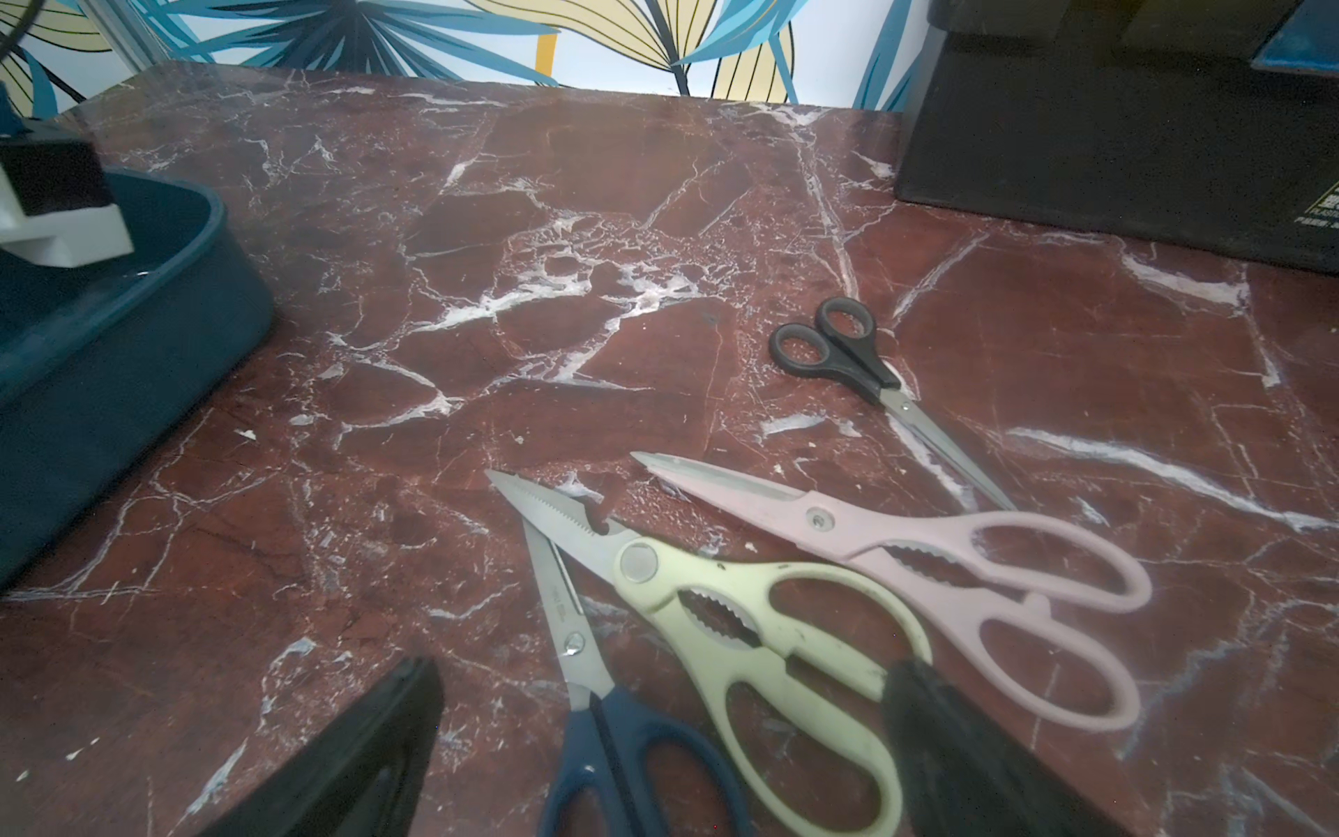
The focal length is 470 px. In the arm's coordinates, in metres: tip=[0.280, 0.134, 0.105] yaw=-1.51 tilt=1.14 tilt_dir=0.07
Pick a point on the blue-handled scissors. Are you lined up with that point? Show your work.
Blue-handled scissors: at (611, 734)
Spot straight below the gripper: (666, 738)
Gap right in the image ≈ -0.020 m
Gap up in the image ≈ 0.001 m
Image right, in the arm's axes = (cos(yaw), sin(yaw)) = (cos(-1.51), sin(-1.51)) = (0.061, -0.998)
Image up, in the arm's axes = (-sin(yaw), cos(yaw)) = (0.998, 0.061)
Move = gap right * image right + gap up * image up = -0.020 * (0.061, -0.998) + 0.001 * (0.998, 0.061) = (0.000, 0.020) m
Goal = tip + move = (0.280, 0.134) + (0.000, 0.020) = (0.280, 0.154) m
Distance to move = sqrt(0.000^2 + 0.020^2) = 0.02000 m
Lined up (within 0.02 m)? 0.02000 >= 0.02, so no
